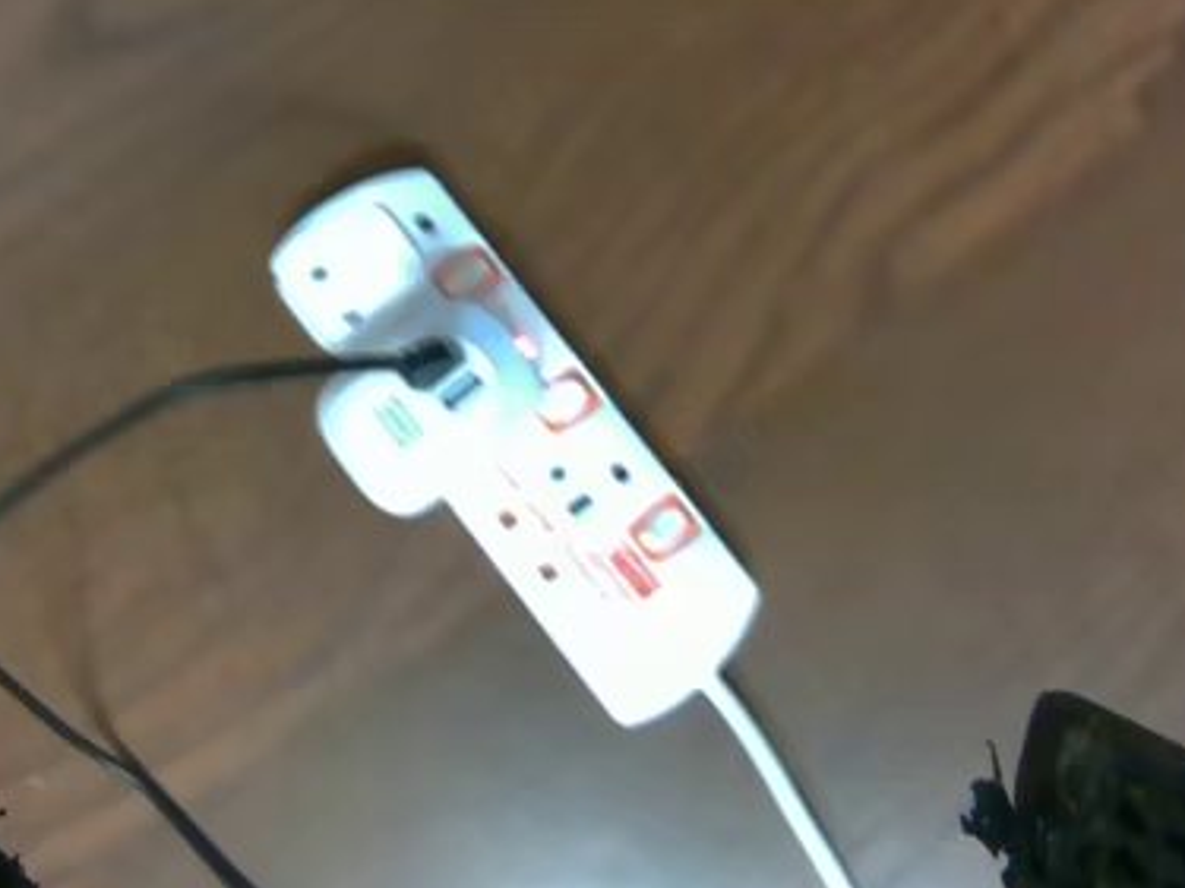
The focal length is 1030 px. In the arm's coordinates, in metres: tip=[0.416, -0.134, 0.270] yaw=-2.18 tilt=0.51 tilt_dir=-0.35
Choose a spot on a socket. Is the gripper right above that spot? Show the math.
Socket: pixel (519, 450)
Spot straight below the gripper: (575, 596)
Offset right in the picture ≈ -0.019 m
Offset up in the picture ≈ 0.049 m
Picture right, in the arm's axes = (cos(yaw), sin(yaw)) = (cos(-2.18), sin(-2.18)) = (-0.572, -0.820)
Picture up, in the arm's axes = (-sin(yaw), cos(yaw)) = (0.820, -0.572)
Move = offset right × picture right + offset up × picture up = -0.019 × (-0.572, -0.820) + 0.049 × (0.820, -0.572) = (0.051, -0.012) m
New position = tip + move = (0.416, -0.134) + (0.051, -0.012) = (0.467, -0.146) m
Length of the move = √(0.051² + (-0.012)²) = 0.052 m
Lined up (within 0.02 m)? 0.052 ≥ 0.02, so no
